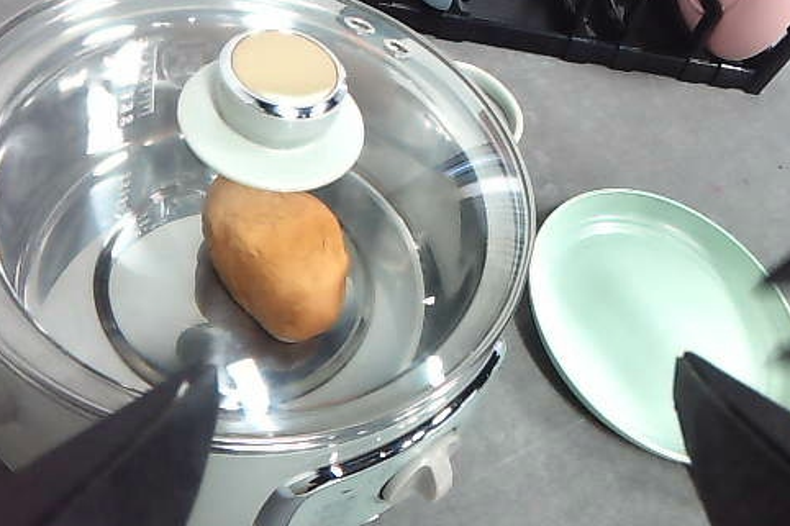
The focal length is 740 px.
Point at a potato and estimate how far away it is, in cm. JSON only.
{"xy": [277, 243], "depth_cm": 33.6}
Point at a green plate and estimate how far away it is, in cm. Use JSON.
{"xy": [641, 284], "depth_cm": 54.0}
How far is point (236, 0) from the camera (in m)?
0.372
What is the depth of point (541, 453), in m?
0.433
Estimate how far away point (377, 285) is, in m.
0.413
